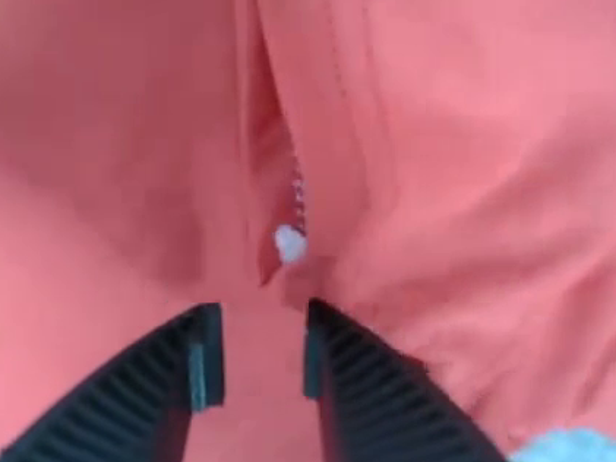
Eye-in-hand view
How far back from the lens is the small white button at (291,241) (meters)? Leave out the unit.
0.152
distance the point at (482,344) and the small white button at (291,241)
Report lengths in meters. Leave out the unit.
0.048
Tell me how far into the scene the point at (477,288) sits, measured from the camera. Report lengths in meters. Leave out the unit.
0.148
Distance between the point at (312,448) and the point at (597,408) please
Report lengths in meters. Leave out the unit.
0.067
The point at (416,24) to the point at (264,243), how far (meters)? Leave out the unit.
0.058
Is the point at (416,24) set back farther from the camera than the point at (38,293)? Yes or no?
no
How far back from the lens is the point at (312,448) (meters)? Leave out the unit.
0.173
